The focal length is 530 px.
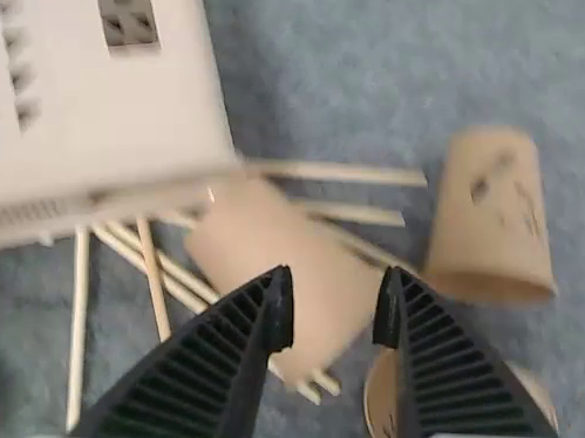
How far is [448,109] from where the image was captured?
349 millimetres

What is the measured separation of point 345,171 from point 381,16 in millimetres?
119

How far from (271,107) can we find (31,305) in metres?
0.169

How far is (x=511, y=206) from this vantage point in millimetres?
274

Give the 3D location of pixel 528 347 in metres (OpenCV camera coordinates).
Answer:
(0.147, 0.080, 0.325)

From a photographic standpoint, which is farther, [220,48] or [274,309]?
[220,48]

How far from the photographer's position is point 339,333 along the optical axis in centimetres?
24.0

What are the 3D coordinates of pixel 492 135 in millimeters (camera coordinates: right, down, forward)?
(116, -49, 298)

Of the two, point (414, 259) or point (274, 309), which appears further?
point (414, 259)

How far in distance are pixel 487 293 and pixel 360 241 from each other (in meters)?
0.085

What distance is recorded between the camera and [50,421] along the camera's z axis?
0.274m

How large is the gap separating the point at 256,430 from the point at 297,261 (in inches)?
4.03

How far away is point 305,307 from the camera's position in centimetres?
24.4

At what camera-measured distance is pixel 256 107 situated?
1.064ft

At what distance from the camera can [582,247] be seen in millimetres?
346

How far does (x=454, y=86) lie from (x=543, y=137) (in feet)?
0.240

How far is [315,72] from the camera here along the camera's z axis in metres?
0.337

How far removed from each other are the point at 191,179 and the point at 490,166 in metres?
0.163

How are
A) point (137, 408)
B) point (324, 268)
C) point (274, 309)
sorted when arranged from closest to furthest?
point (137, 408)
point (274, 309)
point (324, 268)

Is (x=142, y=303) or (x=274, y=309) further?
(x=142, y=303)

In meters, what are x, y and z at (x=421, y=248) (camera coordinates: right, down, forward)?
(0.080, 0.019, 0.325)

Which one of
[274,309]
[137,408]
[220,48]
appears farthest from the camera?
[220,48]

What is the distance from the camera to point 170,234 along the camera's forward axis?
0.300 m
